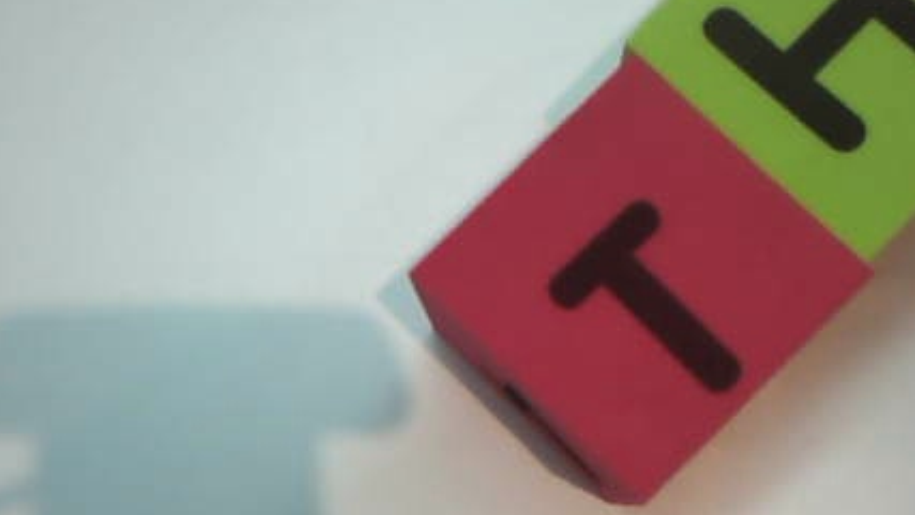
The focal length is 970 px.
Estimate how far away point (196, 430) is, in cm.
19.4
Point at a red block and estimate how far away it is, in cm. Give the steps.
Location: (637, 277)
Edges: (519, 396), (751, 161)
Apparent span = √((751 − 519)² + (396 − 161)²) = 330 px
Real span ≈ 4.9 cm
Depth = focal length × real span ÷ apparent span = 970 × 4.9 ÷ 330 = 14.4 cm
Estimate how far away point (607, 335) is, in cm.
14.3
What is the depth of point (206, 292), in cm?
19.7
